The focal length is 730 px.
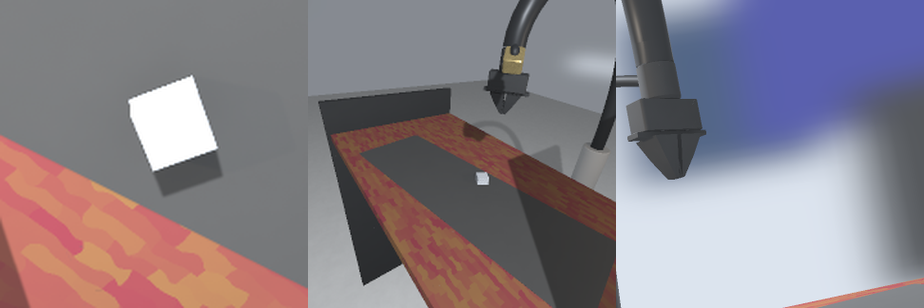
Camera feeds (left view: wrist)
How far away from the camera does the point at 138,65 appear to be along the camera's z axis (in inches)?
12.90

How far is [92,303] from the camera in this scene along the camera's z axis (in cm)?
38.1

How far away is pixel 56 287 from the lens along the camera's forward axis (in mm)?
376

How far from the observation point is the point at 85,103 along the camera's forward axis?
33.4cm

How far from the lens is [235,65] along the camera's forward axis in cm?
33.1
